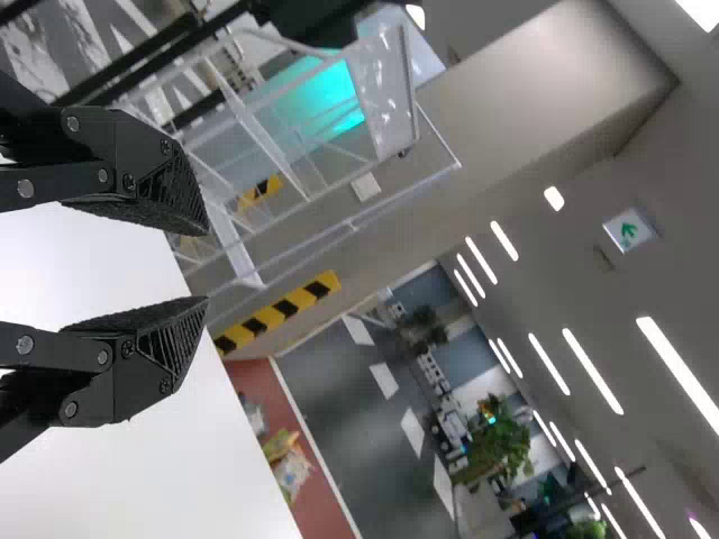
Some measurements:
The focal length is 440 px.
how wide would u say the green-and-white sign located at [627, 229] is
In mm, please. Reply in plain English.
To fit around the green-and-white sign located at [627, 229], the fingers should spread 251 millimeters.

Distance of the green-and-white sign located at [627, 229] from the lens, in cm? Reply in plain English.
From where the picture was taken, the green-and-white sign located at [627, 229] is about 287.1 centimeters away.

